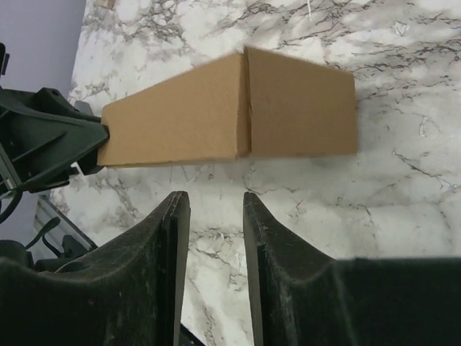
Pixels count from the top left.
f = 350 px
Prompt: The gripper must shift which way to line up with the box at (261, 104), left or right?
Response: right

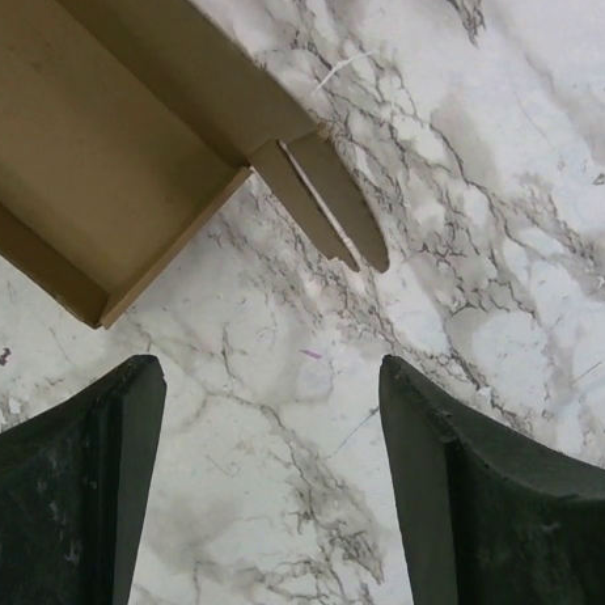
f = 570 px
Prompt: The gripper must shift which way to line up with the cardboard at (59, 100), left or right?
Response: left

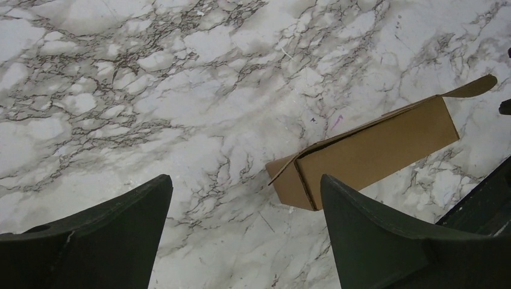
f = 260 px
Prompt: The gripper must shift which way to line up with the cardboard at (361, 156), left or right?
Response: right

